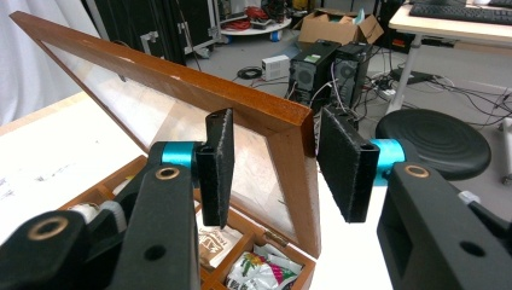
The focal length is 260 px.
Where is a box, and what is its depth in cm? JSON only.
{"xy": [324, 25], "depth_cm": 231.0}
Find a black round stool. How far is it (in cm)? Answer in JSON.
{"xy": [451, 144], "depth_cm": 75.7}
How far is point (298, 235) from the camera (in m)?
0.210
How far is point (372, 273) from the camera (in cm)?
27.2
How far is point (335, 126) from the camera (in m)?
0.099
